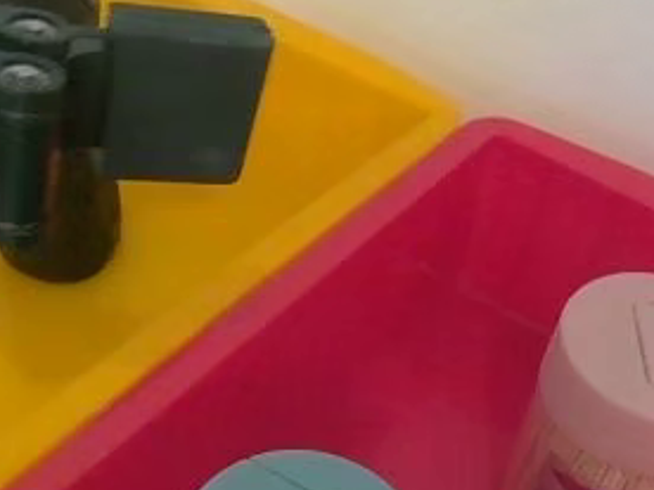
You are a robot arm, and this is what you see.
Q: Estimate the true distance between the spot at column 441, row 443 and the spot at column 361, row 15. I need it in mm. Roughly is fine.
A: 169 millimetres
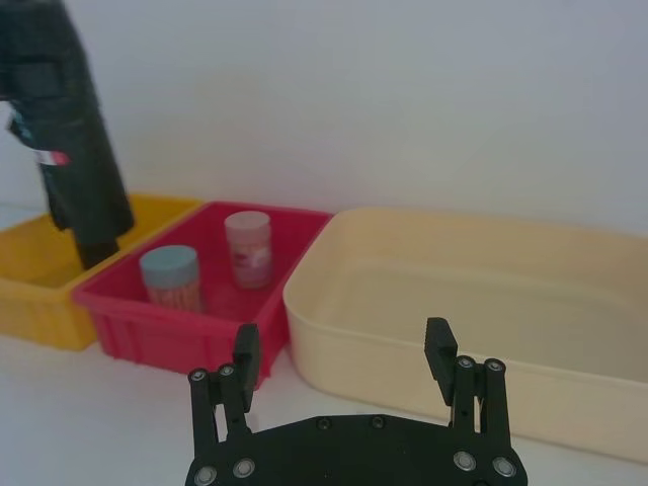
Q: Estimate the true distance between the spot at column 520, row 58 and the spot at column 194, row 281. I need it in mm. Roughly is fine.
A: 374 millimetres
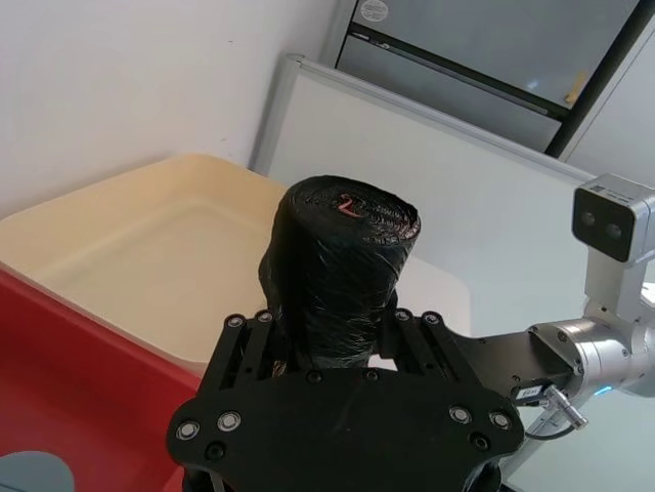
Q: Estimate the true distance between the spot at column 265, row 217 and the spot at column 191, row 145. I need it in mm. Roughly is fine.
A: 158 millimetres
